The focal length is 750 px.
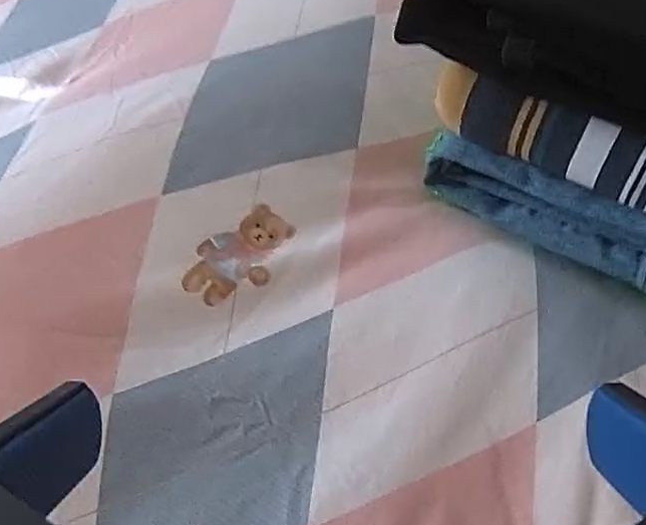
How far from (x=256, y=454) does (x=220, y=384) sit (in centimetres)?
4.3

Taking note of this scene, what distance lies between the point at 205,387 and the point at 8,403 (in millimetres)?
109

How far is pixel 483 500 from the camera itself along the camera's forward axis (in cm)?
35.0

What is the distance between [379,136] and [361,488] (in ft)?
0.767

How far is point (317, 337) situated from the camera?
1.343 feet

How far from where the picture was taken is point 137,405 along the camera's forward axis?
0.385m

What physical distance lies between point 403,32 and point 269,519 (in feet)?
0.889

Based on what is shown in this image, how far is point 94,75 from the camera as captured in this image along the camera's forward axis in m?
0.530

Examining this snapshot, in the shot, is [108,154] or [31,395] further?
[108,154]

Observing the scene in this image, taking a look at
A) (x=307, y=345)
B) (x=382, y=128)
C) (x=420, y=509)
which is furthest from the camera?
(x=382, y=128)

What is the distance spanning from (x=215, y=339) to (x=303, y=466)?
0.281 ft

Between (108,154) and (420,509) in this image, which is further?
(108,154)

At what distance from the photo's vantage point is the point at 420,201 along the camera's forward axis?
464 mm

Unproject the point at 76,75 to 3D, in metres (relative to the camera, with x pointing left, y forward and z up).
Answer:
(0.187, 0.535, 0.139)

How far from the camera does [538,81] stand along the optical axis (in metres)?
0.372

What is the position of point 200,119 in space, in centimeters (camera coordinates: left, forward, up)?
(8.1, 48.1, 9.3)

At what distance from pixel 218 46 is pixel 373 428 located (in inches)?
11.99

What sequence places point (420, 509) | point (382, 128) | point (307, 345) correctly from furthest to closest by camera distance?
point (382, 128), point (307, 345), point (420, 509)

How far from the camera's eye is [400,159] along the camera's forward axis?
0.482 m

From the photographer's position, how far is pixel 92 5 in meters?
0.599

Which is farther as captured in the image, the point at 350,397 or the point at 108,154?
the point at 108,154

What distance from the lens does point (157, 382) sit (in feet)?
1.285

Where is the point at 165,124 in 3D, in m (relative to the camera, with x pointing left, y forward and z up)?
(0.104, 0.479, 0.089)
